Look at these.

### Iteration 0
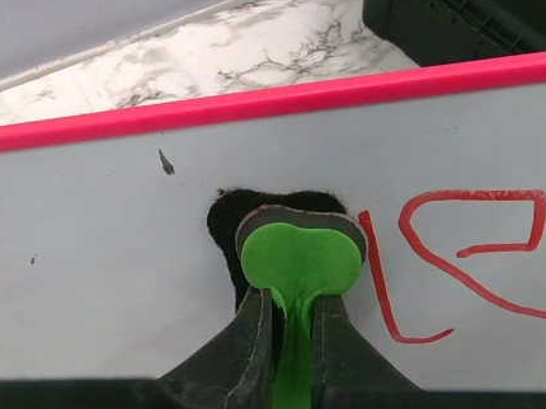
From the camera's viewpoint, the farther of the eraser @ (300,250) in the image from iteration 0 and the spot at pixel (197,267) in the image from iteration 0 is the spot at pixel (197,267) in the image from iteration 0.

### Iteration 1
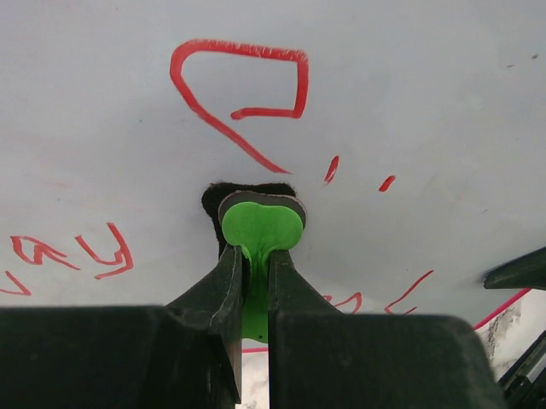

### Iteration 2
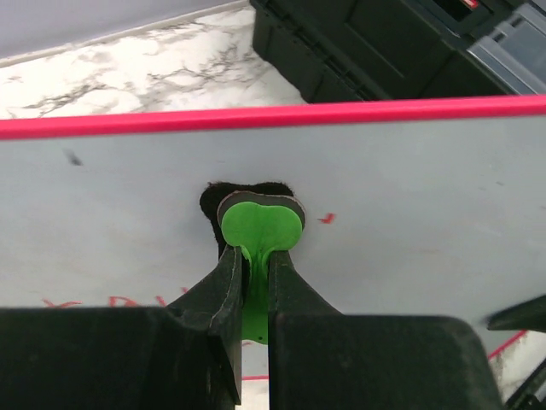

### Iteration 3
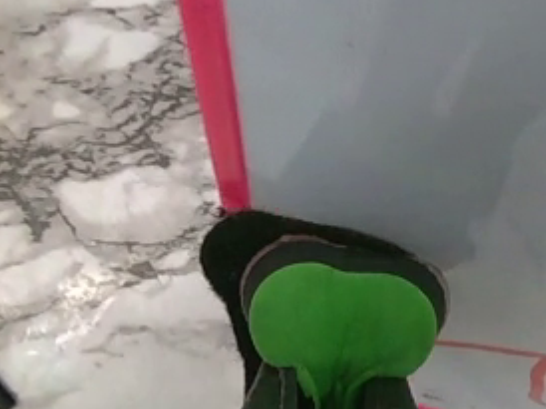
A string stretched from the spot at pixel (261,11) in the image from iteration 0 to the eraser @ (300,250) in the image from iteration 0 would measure 48.6 cm.

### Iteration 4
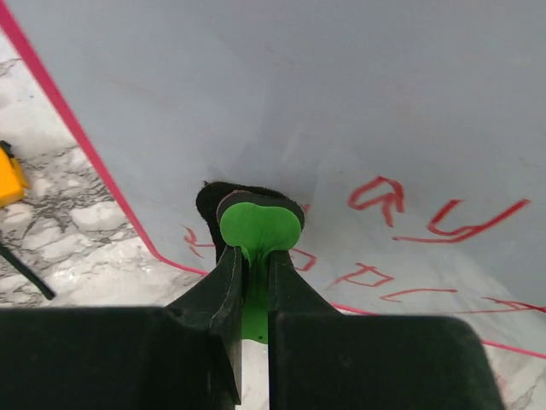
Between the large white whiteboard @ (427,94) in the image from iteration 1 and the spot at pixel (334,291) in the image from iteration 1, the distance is 13.3 cm.

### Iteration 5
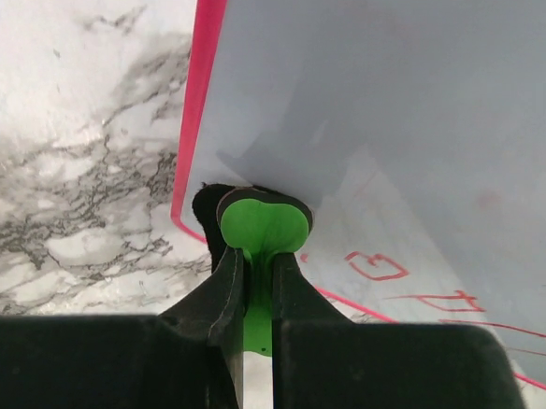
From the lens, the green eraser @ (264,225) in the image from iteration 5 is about 13.7 cm away.
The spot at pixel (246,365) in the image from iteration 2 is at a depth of 27.1 cm.
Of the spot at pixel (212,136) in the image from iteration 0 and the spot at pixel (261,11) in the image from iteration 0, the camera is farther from the spot at pixel (261,11) in the image from iteration 0.
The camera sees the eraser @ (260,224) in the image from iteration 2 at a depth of 13.6 cm.
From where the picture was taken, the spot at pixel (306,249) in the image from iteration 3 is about 13.2 cm away.
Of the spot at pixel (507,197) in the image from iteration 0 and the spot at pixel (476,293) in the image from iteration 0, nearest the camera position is the spot at pixel (507,197) in the image from iteration 0.
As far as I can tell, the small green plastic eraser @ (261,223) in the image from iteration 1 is 13.1 cm from the camera.
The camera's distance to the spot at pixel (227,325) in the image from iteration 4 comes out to 8.4 cm.
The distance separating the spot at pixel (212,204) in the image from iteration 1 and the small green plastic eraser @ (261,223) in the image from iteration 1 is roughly 2.6 cm.
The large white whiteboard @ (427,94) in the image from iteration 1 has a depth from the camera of 11.1 cm.
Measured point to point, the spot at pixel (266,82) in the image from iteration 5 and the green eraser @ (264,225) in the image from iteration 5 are 5.2 cm apart.
